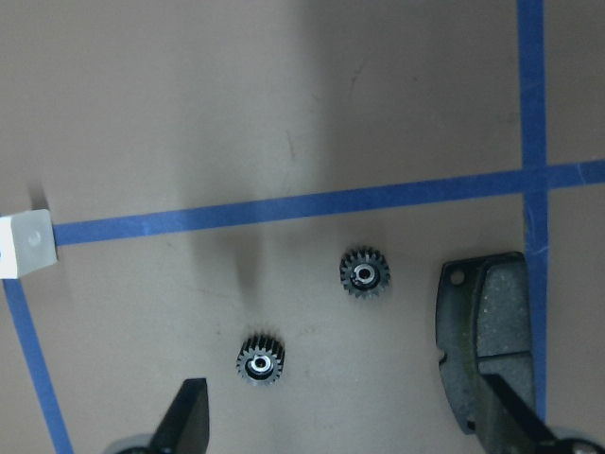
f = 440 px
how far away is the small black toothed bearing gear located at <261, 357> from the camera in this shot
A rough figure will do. roughly 20 centimeters
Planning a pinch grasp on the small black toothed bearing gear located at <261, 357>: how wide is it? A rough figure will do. roughly 2 centimeters
